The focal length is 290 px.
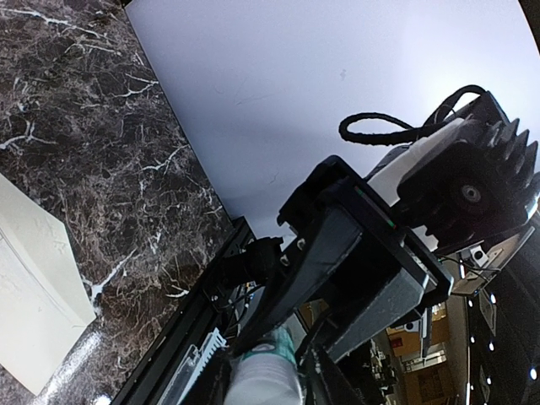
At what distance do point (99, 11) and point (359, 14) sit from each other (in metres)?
0.591

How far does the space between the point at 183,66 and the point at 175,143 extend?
231mm

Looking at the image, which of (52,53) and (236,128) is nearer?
(52,53)

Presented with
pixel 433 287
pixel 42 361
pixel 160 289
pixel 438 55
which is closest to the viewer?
pixel 433 287

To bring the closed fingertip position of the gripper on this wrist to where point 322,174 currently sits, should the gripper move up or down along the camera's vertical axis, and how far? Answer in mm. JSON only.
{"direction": "up", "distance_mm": 69}

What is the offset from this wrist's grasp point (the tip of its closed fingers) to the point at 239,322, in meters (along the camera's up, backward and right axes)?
(-0.190, -0.467, -0.051)

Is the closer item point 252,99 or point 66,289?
point 66,289

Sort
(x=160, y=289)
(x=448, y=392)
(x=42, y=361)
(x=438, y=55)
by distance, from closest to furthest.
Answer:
(x=42, y=361) < (x=160, y=289) < (x=438, y=55) < (x=448, y=392)

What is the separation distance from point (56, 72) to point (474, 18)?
2.874 feet

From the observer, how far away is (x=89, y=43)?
1.419ft

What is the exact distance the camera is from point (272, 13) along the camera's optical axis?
586 millimetres

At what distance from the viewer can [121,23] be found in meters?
0.551

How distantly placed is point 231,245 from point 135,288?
0.994ft

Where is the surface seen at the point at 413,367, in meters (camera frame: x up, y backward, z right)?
(-3.176, -4.471, 2.928)

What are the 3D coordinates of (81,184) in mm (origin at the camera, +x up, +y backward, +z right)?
(27, -349, -253)

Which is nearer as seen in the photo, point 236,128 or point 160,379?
point 160,379

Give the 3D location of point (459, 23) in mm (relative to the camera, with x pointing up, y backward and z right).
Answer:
(426, -481, 465)

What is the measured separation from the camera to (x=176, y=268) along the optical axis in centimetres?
47.2

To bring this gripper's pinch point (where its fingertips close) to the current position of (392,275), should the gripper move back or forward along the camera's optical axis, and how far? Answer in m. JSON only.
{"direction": "forward", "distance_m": 0.026}

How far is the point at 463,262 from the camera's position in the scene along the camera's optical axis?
652 millimetres

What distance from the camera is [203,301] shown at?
500 millimetres

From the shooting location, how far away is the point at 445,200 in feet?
0.295

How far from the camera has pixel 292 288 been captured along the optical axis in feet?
0.368

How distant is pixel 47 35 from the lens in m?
0.336

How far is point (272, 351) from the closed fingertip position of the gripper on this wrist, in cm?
0.2

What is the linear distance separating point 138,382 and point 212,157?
564 mm

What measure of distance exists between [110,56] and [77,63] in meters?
0.109
